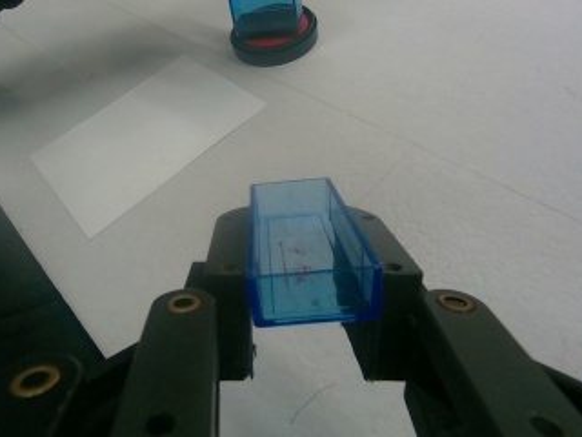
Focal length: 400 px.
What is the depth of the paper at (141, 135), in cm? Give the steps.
True span ≈ 14.5 cm
Edge pixels: (60, 197), (220, 77)
Span in pixels = sqrt((220 - 60)^2 + (197 - 77)^2) = 200 px
Distance = focal length * true span / span in pixels = 400 * 14.5 / 200 = 29.0 cm
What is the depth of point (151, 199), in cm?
24.6
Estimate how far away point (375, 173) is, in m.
0.22
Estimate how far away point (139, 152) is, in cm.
27.3
